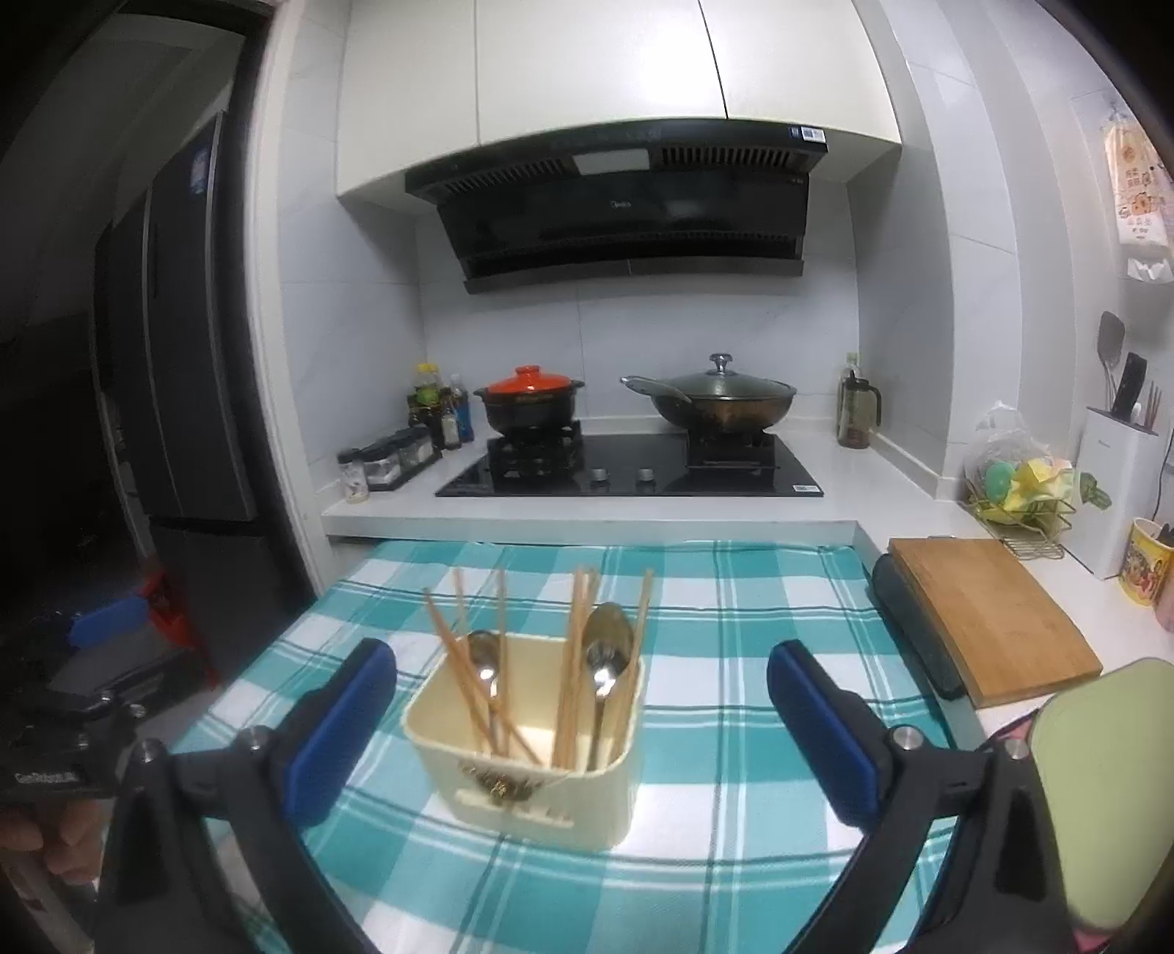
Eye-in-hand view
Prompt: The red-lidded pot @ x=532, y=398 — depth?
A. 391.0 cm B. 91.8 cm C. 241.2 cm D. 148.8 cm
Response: B

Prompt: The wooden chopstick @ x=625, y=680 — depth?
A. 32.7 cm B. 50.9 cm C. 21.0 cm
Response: A

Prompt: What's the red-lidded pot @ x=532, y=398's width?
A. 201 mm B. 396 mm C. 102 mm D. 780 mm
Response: A

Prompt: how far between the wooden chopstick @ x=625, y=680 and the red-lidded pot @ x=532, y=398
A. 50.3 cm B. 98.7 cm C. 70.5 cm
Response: C

